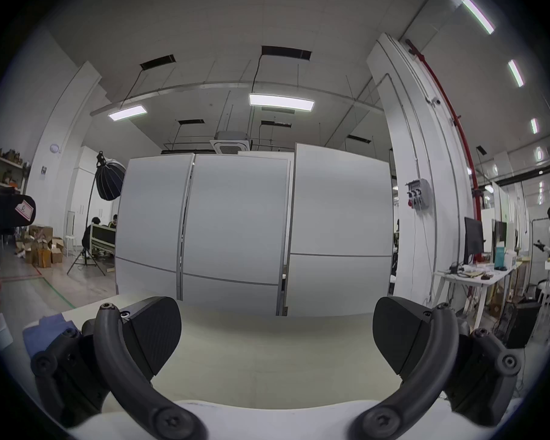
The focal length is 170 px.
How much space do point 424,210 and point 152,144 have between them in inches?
425.67

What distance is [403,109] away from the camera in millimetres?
1943

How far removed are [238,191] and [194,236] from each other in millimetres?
604

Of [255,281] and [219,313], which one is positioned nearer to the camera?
[219,313]

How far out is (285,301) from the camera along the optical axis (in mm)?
1490

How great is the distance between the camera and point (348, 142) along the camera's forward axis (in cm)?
695.0

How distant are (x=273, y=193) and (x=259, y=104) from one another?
235.6 centimetres

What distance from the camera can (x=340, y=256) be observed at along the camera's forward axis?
5.150ft

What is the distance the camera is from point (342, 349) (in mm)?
684

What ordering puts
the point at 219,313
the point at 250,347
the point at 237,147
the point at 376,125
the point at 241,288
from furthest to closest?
the point at 376,125, the point at 237,147, the point at 241,288, the point at 219,313, the point at 250,347

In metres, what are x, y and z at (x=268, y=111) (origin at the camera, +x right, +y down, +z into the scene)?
(-0.250, -4.063, 5.623)

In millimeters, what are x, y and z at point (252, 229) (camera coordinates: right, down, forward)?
(-206, 91, 1561)

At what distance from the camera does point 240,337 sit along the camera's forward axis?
78.3 cm

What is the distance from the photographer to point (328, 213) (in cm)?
160.7

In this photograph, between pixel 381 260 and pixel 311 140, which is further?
pixel 311 140

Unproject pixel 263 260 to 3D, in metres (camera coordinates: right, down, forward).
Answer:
(-0.104, 0.369, 1.537)

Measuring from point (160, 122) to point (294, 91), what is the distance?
20.432 feet

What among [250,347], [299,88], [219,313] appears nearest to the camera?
[250,347]

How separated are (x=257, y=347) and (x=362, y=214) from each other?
1.53 metres

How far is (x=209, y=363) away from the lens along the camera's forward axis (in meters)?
0.52

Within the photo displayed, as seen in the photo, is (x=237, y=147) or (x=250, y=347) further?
(x=237, y=147)

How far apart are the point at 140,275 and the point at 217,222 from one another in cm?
109.7

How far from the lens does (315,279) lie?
153.0cm
